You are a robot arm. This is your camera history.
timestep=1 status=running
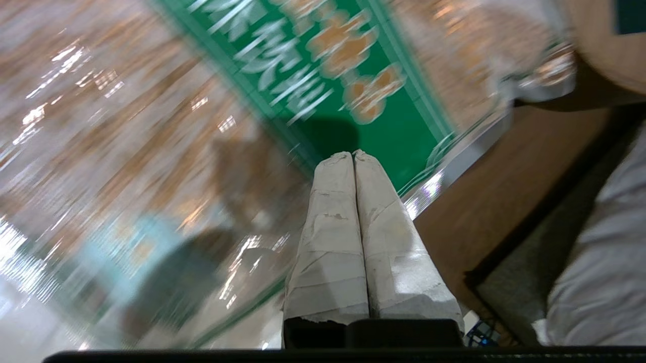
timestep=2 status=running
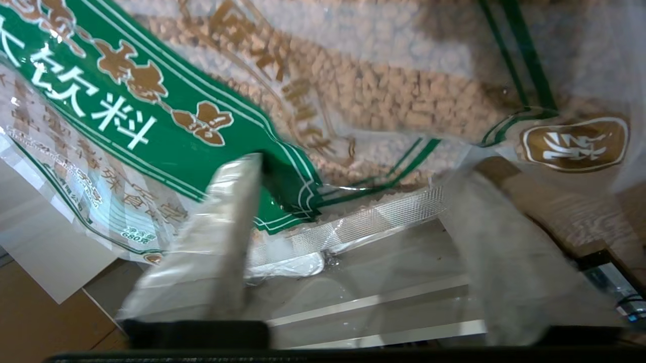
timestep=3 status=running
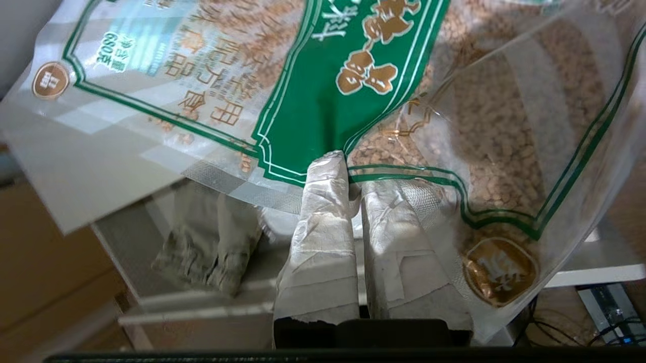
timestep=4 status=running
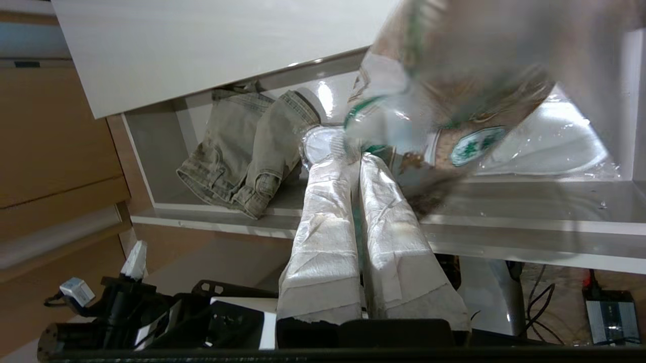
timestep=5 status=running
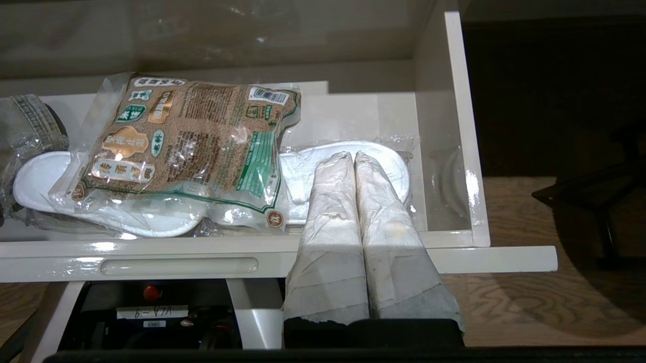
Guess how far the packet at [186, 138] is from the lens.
0.409 metres
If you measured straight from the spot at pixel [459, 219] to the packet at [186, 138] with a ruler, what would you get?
0.328 metres
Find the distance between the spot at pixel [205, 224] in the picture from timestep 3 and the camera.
0.815 metres
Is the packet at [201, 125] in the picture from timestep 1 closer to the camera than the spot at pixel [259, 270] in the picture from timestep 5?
yes
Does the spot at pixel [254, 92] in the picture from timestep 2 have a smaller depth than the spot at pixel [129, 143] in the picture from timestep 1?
yes
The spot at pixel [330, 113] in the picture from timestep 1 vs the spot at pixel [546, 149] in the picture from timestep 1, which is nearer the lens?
the spot at pixel [330, 113] in the picture from timestep 1
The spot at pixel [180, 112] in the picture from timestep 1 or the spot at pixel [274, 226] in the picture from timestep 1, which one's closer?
the spot at pixel [180, 112] in the picture from timestep 1
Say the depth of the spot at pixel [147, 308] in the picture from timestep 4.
0.634 metres
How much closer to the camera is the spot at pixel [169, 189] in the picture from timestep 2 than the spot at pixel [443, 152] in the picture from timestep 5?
0.185 metres
